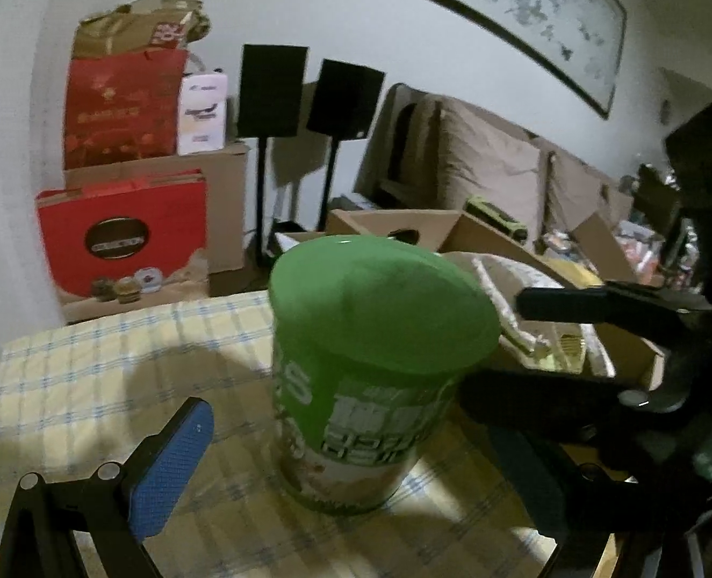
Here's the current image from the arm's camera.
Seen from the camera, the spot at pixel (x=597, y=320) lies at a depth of 0.14 meters.
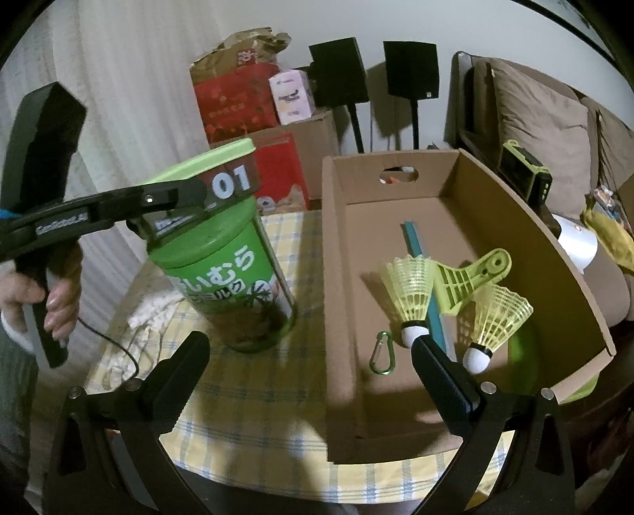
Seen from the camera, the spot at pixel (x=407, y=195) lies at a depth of 0.38 meters.
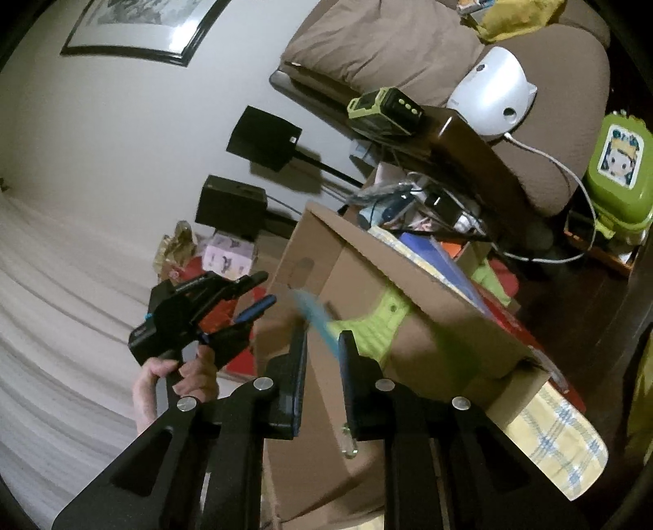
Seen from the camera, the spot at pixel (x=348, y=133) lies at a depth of 0.94 meters.
